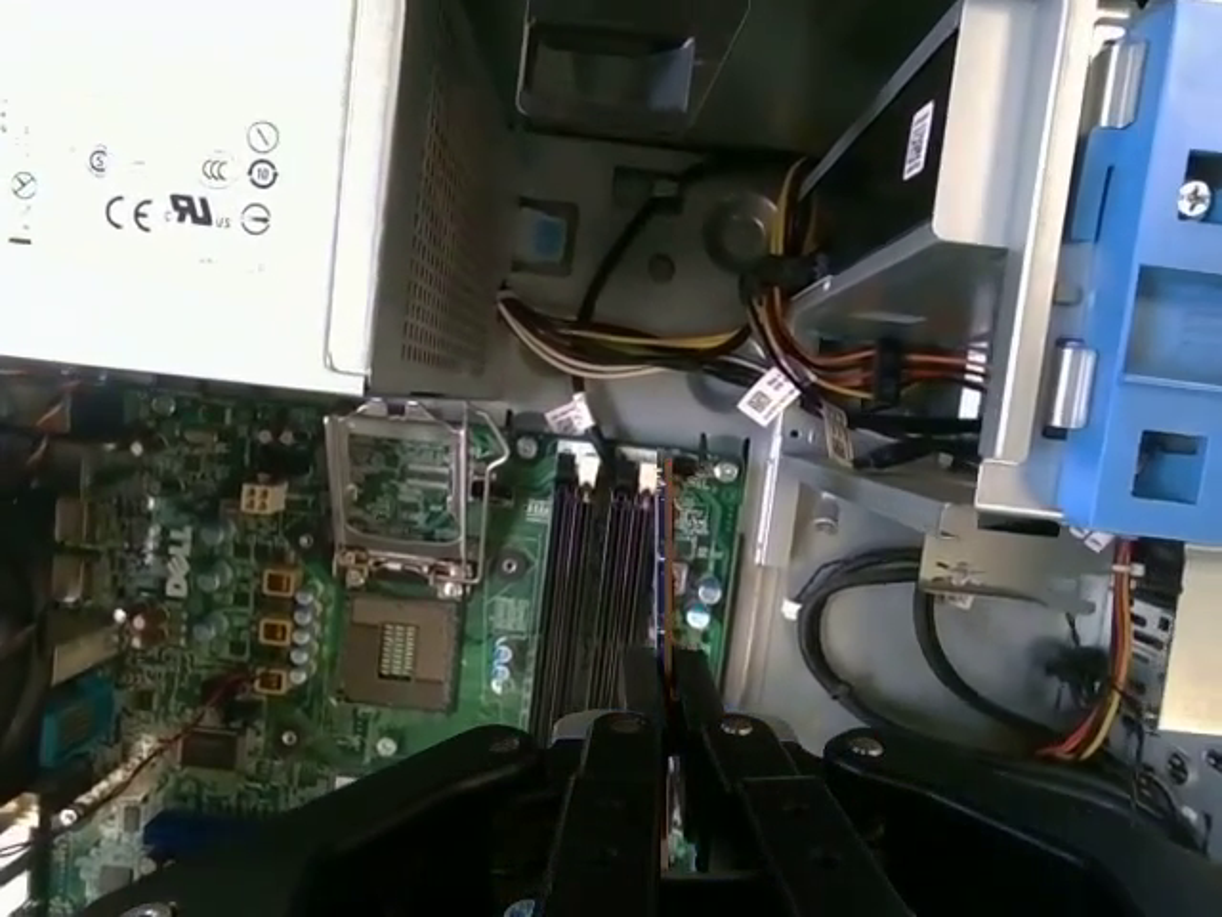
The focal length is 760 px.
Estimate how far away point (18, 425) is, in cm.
22.9
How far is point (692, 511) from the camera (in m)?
0.274
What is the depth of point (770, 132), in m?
0.239
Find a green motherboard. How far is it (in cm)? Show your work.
Pixel: (210, 543)
Edge pixels: (120, 653), (529, 696)
Span in the image = sqrt((529 - 120)**2 + (696 - 653)**2) = 411 px
Actual span ~ 15.3 cm
Depth = focal length * actual span / span in the image = 760 * 15.3 / 411 = 28.3 cm
